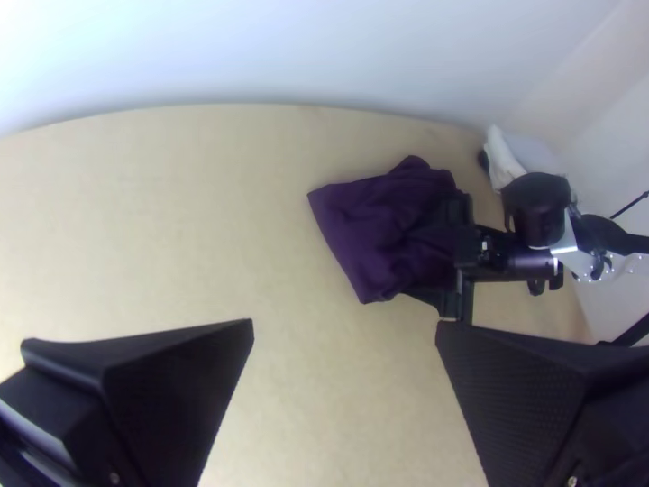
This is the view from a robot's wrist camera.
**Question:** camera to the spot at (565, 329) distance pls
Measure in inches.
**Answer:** 21 inches

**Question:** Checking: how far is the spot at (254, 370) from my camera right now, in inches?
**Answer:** 11 inches

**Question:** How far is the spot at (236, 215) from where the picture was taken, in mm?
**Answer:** 363 millimeters

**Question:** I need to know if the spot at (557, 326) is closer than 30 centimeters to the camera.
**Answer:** no

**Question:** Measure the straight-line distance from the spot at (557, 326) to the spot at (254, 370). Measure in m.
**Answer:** 0.64 meters

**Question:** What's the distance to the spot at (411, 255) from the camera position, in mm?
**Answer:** 391 millimeters

